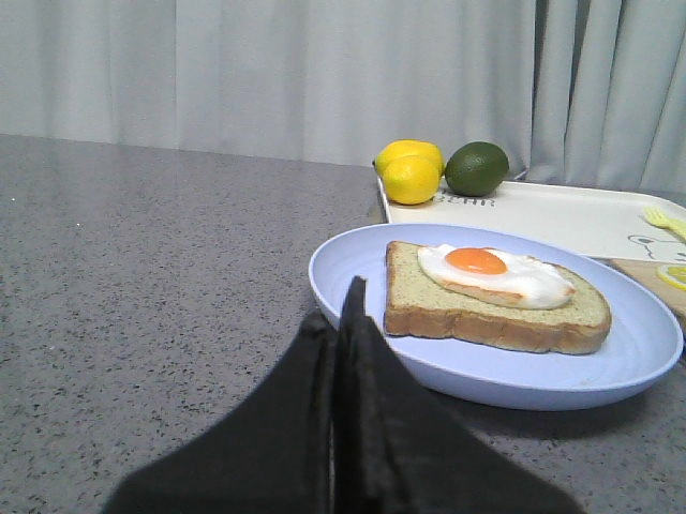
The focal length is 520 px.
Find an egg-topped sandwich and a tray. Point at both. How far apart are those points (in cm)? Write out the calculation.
Egg-topped sandwich: at (491, 297), depth ≈ 31.9 cm
Tray: at (598, 224), depth ≈ 59.5 cm
Gap across the image ≈ 20.3 cm
Depth gap = 59.5 - 31.9 = 27.6 cm
Distance = sqrt(gap across the image^2 + depth gap^2) = sqrt(20.3^2 + 27.6^2) = 34.3 cm
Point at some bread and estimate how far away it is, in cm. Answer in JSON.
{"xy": [422, 310], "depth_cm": 31.0}
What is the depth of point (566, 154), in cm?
79.8
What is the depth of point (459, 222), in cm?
55.7
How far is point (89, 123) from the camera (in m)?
0.76
